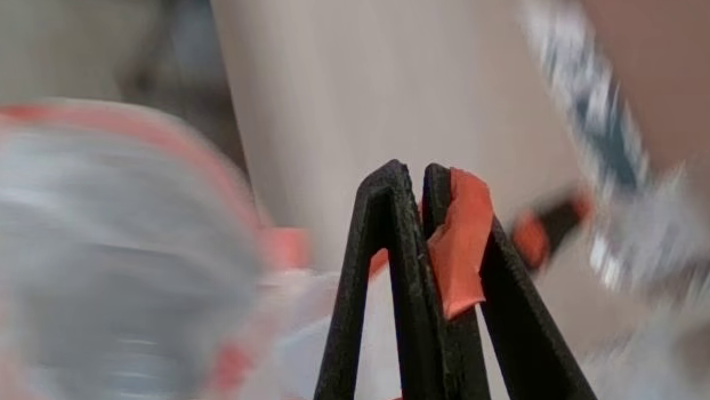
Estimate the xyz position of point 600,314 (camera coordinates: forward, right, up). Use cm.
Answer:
(64.6, 21.5, -10.1)

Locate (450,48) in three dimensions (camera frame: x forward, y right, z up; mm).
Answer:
(734, 93, 150)

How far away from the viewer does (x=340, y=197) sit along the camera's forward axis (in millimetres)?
545

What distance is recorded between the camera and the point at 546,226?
25.75 inches

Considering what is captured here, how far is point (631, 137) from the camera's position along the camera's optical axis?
32.88 inches

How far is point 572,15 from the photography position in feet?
2.98

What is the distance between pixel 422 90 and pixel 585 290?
9.05 inches

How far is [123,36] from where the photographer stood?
3.378 feet

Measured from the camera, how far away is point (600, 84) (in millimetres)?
859

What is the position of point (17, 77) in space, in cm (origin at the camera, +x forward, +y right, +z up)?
(90.9, -41.7, 15.1)

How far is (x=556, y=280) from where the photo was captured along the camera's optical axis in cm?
64.5

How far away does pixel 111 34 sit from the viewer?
1.02 metres

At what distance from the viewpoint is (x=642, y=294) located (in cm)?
67.9

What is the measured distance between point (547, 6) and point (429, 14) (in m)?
0.23

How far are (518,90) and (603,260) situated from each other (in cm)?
19.4

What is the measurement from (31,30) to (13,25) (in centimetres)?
2.2
